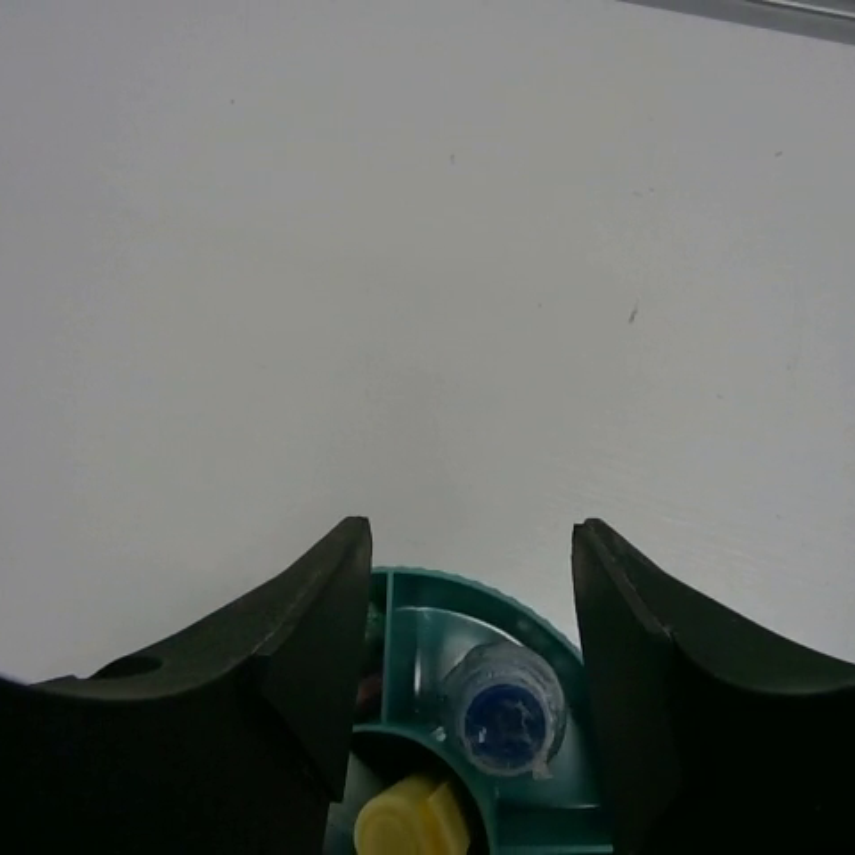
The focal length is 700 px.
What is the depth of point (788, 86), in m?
0.403
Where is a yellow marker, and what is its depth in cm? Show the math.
Location: (401, 823)
Endpoints: (358, 814), (467, 814)
Apparent size = 467 - 358 = 109 px
Physical size ≈ 2.3 cm
Distance from the camera = focal length · physical size / apparent size = 700 · 2.3 / 109 = 14.8 cm
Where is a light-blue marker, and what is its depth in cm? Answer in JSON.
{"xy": [504, 709], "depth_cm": 14.2}
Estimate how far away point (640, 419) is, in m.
0.327
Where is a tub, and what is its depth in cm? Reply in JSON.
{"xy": [455, 588], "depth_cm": 20.0}
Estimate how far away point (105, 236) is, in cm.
36.8
